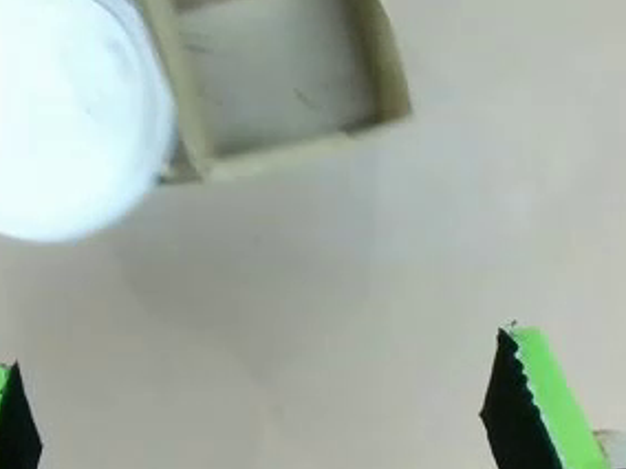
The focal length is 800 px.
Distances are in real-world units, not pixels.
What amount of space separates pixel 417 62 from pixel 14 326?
0.264 meters

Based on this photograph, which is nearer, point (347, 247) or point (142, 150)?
point (142, 150)

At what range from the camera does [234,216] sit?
42.3cm

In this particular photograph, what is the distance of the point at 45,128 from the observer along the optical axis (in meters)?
0.222

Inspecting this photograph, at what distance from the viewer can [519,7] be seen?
0.423 meters

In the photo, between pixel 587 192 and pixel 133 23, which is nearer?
pixel 133 23

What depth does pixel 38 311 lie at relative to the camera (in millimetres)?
420

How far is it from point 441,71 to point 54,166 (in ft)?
0.836

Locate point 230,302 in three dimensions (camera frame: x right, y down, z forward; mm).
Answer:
(-44, 37, 427)

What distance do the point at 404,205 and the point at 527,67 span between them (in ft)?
0.339

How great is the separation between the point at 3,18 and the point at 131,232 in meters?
0.214

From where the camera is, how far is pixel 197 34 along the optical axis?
1.351ft

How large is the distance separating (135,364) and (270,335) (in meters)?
0.075

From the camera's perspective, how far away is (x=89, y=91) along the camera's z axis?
0.222 metres

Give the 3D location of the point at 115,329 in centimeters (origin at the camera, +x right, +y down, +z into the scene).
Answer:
(-10.6, 5.3, 42.4)

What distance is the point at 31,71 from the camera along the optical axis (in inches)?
8.59

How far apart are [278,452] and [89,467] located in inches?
4.24

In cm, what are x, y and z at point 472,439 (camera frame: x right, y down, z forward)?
(9.3, 11.7, 44.4)

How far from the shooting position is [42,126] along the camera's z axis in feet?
0.727

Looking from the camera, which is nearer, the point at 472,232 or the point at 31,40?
the point at 31,40

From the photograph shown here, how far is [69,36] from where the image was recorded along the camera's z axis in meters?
0.218
